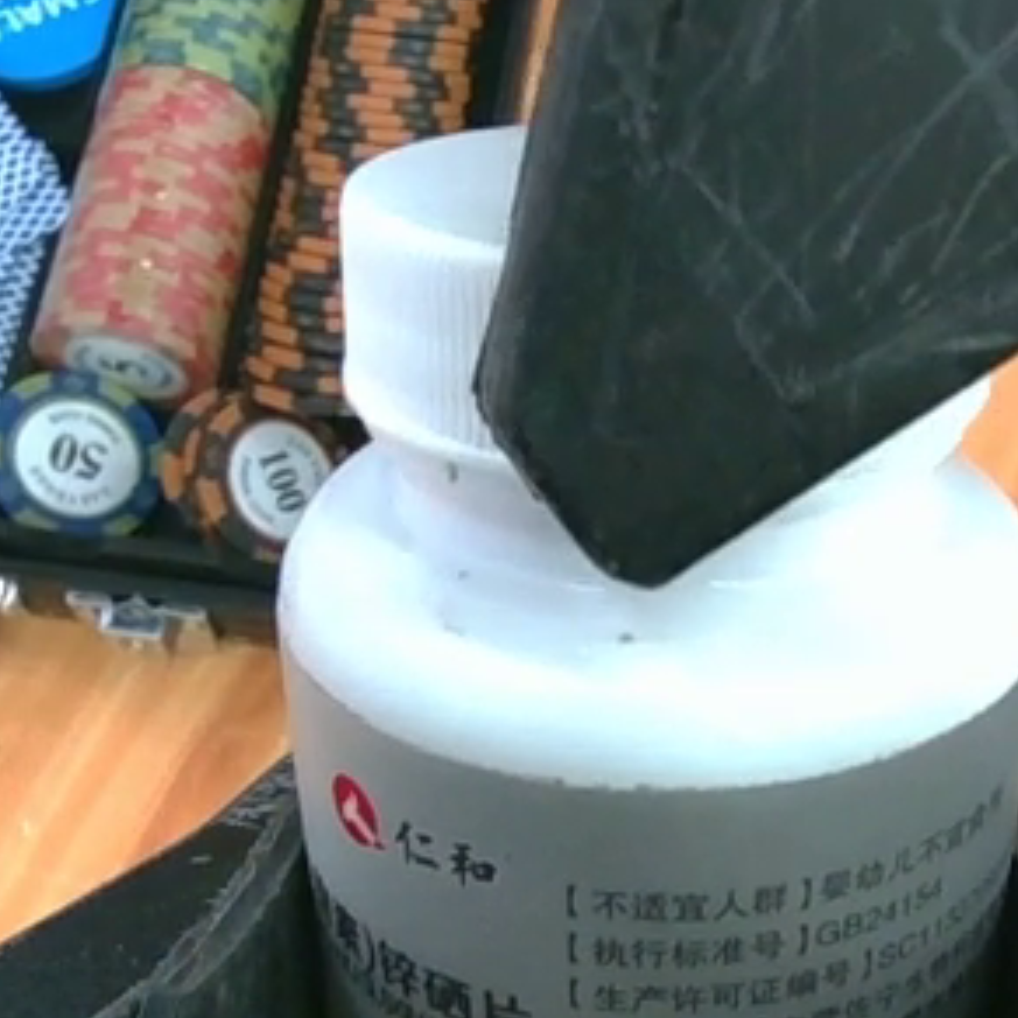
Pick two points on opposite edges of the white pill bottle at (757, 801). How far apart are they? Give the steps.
Actual span: about 4.7 cm
Opposite edges: (292, 727), (1014, 843)
Span in pixels = sqrt((1014 - 292)^2 + (843 - 727)^2) = 731 px
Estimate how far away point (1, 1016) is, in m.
0.076
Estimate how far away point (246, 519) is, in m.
0.326
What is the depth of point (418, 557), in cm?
9.0
